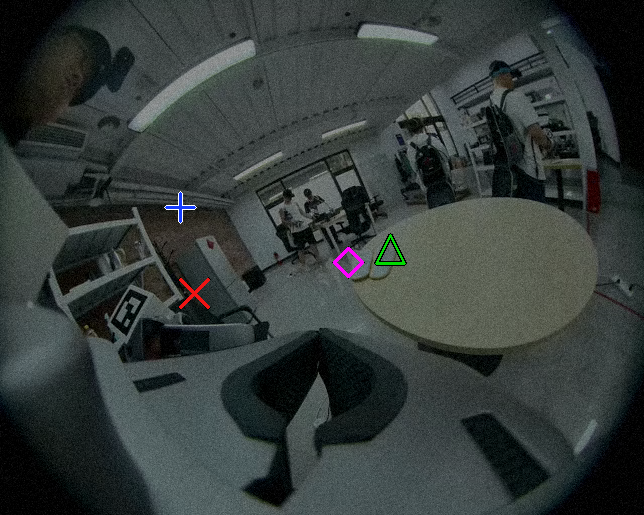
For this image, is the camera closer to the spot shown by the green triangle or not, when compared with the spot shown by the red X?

yes

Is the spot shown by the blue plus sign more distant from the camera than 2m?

yes

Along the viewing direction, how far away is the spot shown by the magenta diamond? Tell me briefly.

The spot shown by the magenta diamond sits about 2.67m away.

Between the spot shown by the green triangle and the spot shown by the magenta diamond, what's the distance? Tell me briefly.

2.07m or so.

